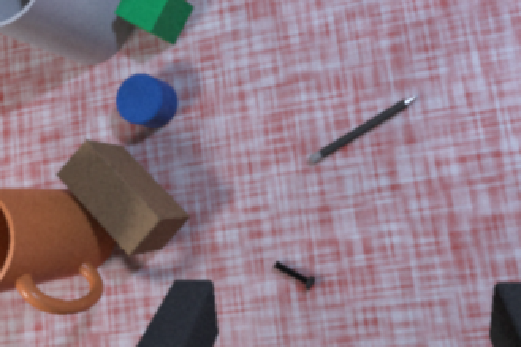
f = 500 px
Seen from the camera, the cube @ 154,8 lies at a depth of 40.2 centimeters.
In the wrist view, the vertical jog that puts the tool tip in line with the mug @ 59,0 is 6.3 centimeters up.
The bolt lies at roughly 38.7 centimeters from the camera.
